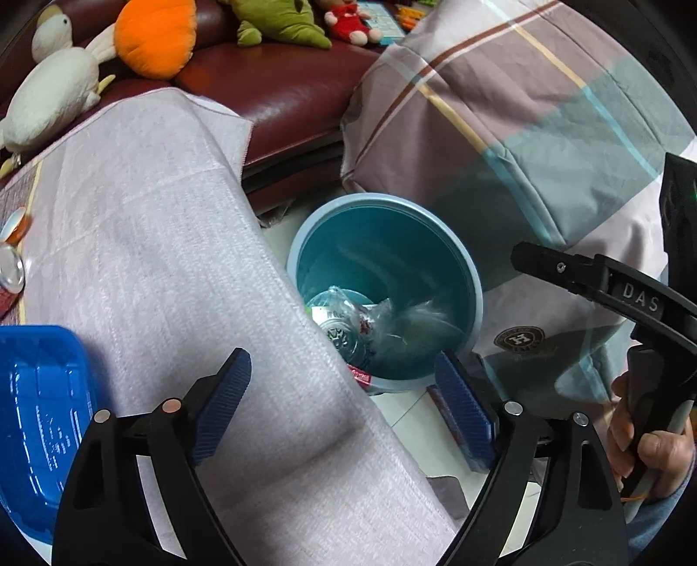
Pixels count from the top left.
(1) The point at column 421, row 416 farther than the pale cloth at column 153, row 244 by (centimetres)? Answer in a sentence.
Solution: The gap is 46.9 cm.
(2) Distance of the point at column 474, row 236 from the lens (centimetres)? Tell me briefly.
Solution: Roughly 33.3 cm from the viewpoint.
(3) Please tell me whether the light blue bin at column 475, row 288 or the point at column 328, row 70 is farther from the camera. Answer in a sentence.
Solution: I think the point at column 328, row 70.
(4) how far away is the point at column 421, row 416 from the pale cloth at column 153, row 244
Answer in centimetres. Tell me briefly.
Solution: roughly 71.1 cm
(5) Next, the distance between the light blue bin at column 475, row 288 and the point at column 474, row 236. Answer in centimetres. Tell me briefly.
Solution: 8.0 cm
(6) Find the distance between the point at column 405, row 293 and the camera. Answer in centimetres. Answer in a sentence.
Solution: It's roughly 44.1 cm from the lens.
